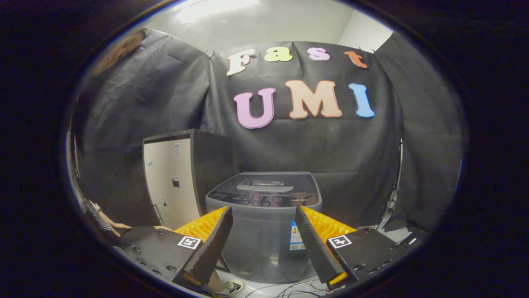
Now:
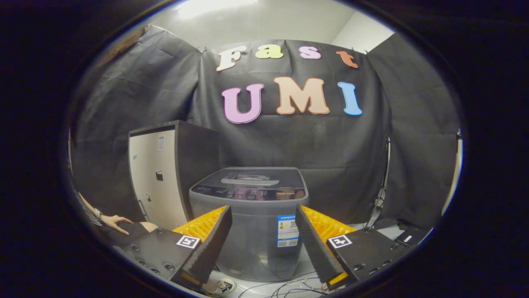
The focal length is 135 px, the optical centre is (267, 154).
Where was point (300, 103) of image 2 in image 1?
[313, 106]
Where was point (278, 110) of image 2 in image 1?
[291, 114]
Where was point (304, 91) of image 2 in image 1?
[316, 94]
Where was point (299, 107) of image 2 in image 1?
[311, 111]
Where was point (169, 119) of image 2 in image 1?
[183, 127]
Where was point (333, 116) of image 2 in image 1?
[346, 118]
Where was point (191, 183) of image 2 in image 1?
[208, 189]
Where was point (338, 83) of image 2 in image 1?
[349, 85]
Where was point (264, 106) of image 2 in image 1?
[276, 110]
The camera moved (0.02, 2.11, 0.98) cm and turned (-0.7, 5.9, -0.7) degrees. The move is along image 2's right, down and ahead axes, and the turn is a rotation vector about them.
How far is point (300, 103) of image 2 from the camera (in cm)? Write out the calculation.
In image 1: (313, 106)
Lens distortion: too large to triangulate
Depth ≈ 76.6 cm
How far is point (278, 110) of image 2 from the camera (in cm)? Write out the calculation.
In image 1: (291, 114)
Lens distortion: too large to triangulate
Depth ≈ 78.4 cm
